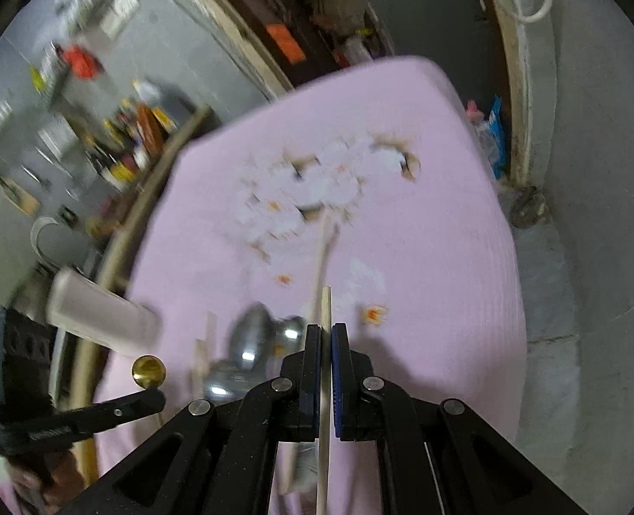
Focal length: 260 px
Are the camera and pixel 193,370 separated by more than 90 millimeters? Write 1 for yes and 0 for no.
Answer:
1
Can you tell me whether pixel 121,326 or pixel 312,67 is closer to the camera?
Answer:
Pixel 121,326
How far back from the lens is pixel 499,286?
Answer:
Approximately 120 millimeters
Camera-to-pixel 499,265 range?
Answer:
Approximately 126 millimeters
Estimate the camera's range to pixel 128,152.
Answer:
Approximately 730 millimeters
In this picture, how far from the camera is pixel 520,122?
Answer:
Approximately 580 millimeters
